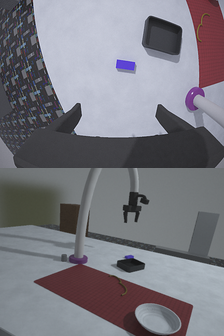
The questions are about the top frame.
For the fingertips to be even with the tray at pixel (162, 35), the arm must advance 19.3 cm.
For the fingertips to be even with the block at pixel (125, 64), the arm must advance 18.3 cm.
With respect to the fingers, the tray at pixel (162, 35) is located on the right.
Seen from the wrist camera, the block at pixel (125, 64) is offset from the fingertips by 2.7 cm to the right.
